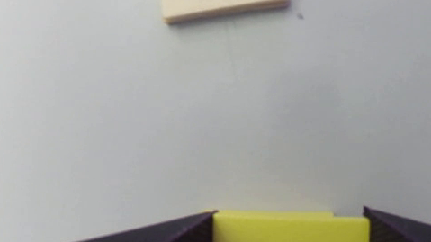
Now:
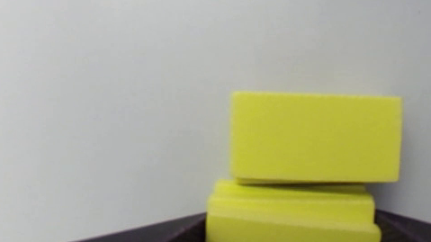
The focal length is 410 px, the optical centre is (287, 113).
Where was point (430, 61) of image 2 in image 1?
[374, 180]
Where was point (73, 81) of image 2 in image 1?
[62, 169]
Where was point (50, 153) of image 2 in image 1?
[43, 226]
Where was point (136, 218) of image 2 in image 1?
out of view
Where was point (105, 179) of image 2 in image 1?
out of view
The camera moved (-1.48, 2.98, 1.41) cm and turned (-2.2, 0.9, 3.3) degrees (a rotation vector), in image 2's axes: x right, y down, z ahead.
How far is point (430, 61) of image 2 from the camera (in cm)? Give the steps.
Same point in image 1: (374, 180)
Lens distortion: too large to triangulate
Estimated depth ~ 11.3 cm
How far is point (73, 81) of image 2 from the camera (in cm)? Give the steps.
Same point in image 1: (62, 169)
Lens distortion: too large to triangulate
Estimated depth ~ 11.5 cm
